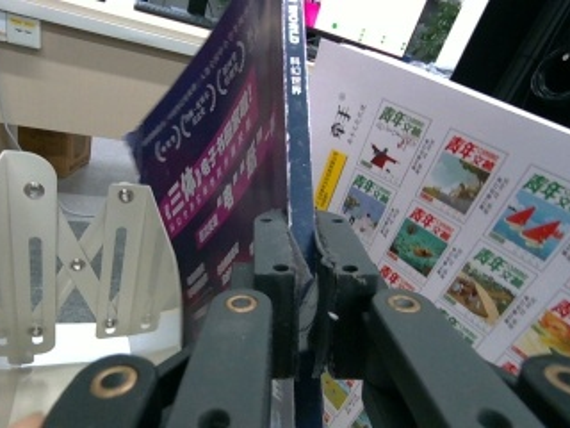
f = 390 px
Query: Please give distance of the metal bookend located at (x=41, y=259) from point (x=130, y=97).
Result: 123 cm
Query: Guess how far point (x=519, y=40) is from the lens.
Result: 122 cm
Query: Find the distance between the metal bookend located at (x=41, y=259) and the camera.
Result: 23 cm
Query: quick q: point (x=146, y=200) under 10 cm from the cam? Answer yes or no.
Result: no
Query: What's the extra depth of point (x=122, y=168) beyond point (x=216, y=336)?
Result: 185 cm
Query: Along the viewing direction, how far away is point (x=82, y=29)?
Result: 115 cm
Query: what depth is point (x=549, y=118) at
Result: 122 cm
